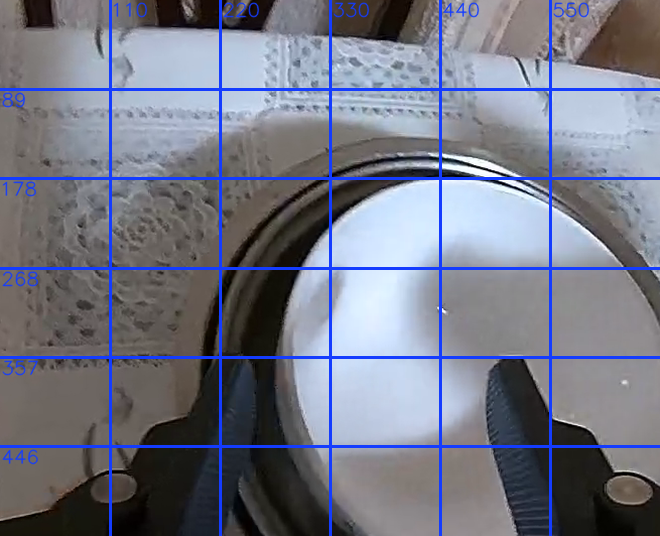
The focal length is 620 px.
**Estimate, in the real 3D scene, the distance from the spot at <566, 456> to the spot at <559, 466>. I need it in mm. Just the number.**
3

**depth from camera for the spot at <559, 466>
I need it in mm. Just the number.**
82

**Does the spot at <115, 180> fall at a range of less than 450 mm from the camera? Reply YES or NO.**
YES.

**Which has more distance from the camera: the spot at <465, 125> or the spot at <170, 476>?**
spot at <465, 125>

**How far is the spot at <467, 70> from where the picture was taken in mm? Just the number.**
287

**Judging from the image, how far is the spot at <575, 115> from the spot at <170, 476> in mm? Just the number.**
290

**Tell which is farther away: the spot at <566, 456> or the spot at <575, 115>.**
spot at <575, 115>

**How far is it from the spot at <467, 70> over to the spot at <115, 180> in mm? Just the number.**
174

